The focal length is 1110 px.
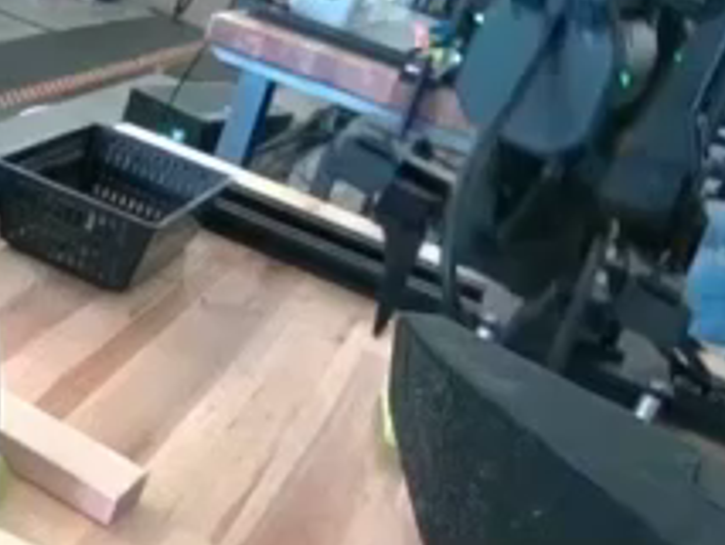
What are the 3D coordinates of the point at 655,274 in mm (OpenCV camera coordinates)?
(133, -1, 566)

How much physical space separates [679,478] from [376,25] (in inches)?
77.69

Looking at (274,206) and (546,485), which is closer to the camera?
(546,485)

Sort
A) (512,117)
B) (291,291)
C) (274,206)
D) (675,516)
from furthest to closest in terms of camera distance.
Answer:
(274,206) → (291,291) → (512,117) → (675,516)

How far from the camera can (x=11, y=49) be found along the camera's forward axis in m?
3.975

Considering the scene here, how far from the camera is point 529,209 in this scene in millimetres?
553

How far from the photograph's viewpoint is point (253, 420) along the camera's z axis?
0.552 metres

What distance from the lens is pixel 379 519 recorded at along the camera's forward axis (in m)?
0.516

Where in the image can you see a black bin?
(120, 206)

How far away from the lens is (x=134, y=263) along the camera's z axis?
2.032 ft

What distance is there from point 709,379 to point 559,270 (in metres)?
0.244

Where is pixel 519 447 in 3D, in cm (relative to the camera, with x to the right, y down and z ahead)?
(1.1, 1.3, 8.7)

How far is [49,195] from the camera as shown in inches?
24.28

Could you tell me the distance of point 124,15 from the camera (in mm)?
4536

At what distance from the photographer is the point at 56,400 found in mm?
494

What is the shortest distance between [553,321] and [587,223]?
0.060 m
